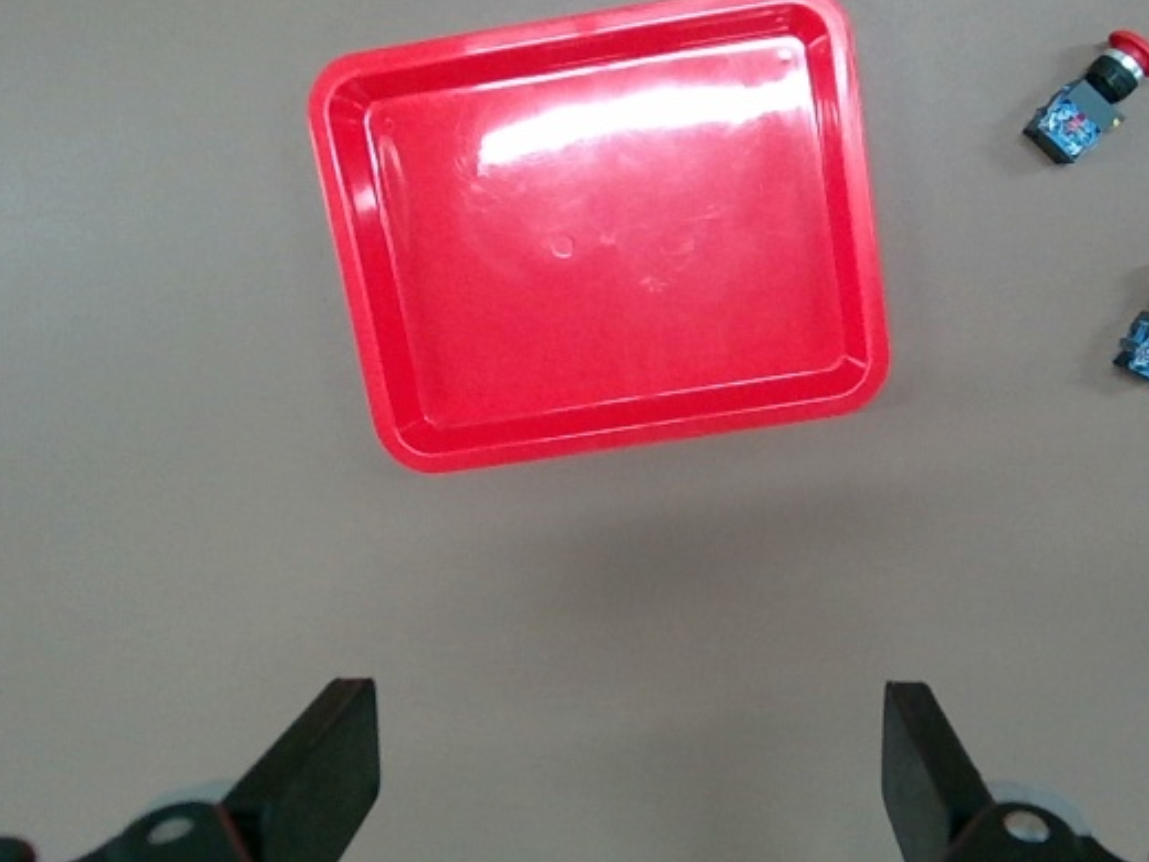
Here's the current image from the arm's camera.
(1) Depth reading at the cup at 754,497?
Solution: Not in view
